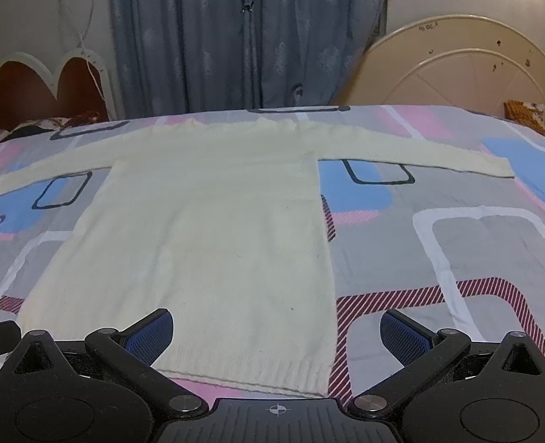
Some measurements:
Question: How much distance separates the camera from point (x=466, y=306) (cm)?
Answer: 28.2 cm

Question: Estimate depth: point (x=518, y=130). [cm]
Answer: 63.8 cm

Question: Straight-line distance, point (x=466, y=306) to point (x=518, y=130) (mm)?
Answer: 669 mm

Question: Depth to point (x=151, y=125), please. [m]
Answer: 0.680 m

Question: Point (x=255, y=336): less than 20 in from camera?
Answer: yes

